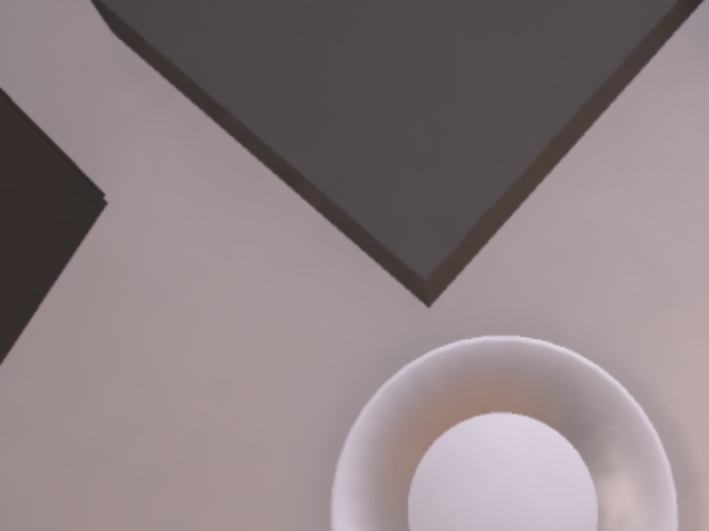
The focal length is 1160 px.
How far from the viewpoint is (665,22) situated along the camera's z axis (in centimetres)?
53.9

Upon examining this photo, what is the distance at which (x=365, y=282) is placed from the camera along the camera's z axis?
56.6 centimetres

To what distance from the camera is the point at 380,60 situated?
0.535 metres

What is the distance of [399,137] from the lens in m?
0.525

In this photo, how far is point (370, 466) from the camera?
0.532 m

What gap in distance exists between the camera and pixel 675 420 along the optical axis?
1.757 ft
